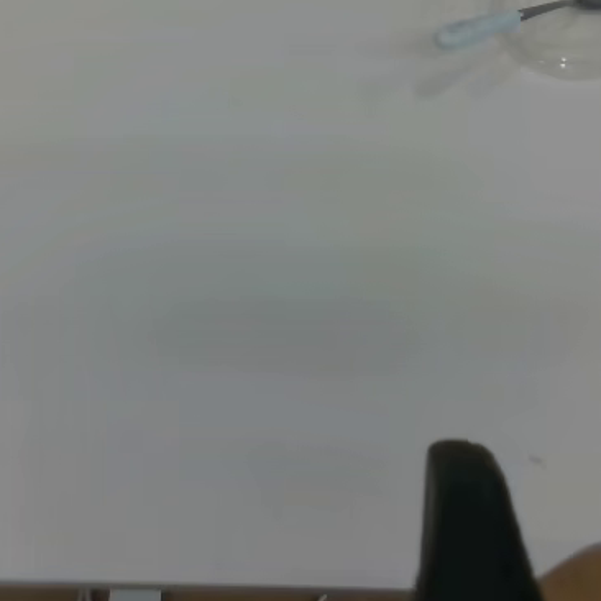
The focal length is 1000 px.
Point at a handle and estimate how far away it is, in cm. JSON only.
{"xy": [457, 35], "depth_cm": 57.8}
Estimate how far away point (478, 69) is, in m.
0.569
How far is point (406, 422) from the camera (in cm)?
48.1
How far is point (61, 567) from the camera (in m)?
0.455
